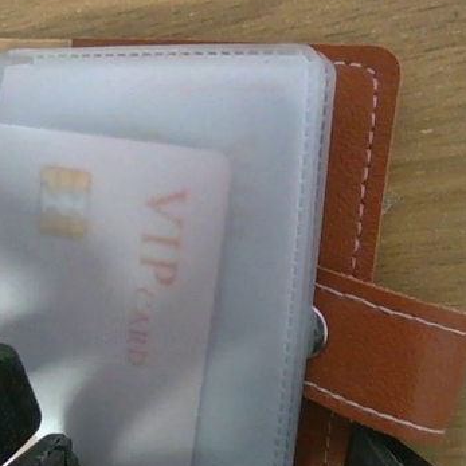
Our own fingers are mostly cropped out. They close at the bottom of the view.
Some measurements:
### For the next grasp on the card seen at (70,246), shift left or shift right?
Left.

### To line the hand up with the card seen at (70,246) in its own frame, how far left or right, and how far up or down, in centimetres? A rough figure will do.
Left by 2 cm / up by 4 cm.

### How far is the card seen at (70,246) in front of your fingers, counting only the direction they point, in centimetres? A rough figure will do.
About 1 cm.

